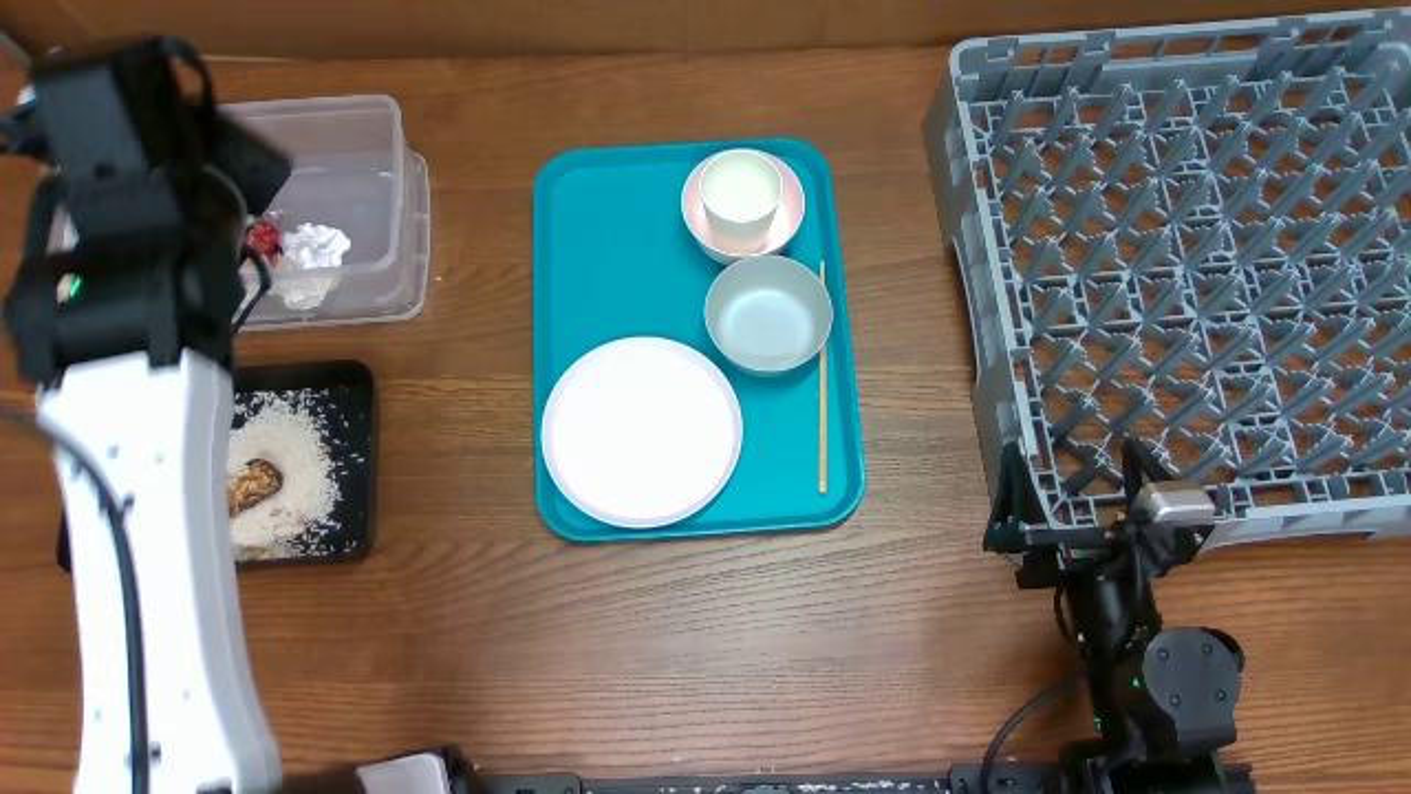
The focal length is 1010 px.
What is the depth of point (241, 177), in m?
0.587
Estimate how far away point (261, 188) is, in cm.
59.4
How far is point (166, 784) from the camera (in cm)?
38.1
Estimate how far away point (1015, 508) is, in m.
0.697
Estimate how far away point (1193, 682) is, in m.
0.586
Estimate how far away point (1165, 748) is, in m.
0.599
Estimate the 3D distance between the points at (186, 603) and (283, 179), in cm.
29.1
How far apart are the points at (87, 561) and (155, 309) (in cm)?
10.6
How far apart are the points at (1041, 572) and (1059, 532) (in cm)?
3.1
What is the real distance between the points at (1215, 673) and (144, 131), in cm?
63.7
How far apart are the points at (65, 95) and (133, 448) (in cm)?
16.1
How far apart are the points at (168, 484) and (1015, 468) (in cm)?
54.0
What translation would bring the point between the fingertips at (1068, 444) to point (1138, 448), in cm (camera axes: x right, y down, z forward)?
4.9, 0.3, -0.8
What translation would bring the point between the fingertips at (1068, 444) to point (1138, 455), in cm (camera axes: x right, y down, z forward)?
5.0, 0.8, -0.7
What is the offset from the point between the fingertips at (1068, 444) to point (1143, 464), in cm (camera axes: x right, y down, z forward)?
5.1, 1.4, -1.2
